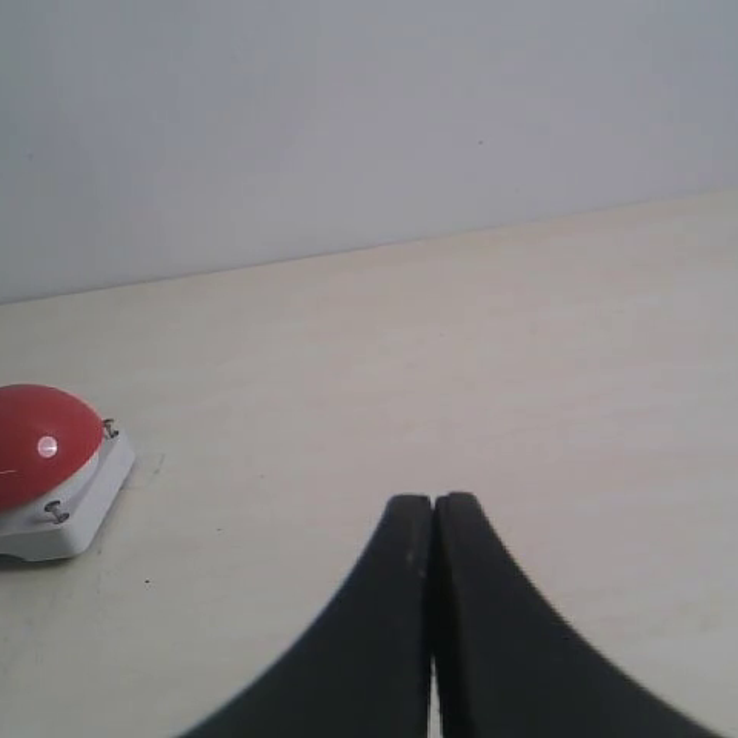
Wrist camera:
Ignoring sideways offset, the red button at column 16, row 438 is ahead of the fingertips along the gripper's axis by 24.0 centimeters.
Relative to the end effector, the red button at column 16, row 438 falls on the left.
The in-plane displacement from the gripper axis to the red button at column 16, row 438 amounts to 20.2 centimeters to the left and 10.7 centimeters down.
